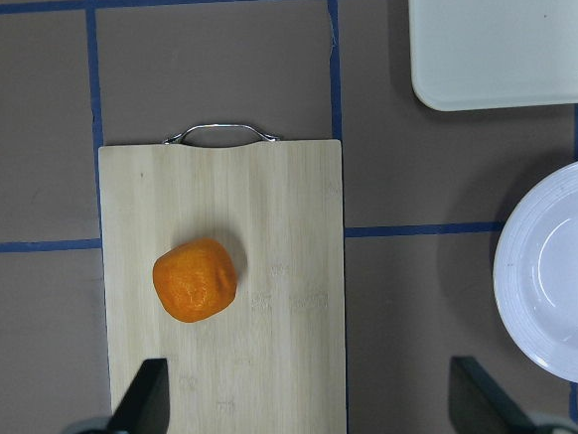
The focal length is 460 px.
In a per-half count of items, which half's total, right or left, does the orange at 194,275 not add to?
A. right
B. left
A.
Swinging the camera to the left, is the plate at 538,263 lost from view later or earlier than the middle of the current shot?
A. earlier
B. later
A.
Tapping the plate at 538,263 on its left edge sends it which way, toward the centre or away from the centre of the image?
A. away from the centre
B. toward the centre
A.
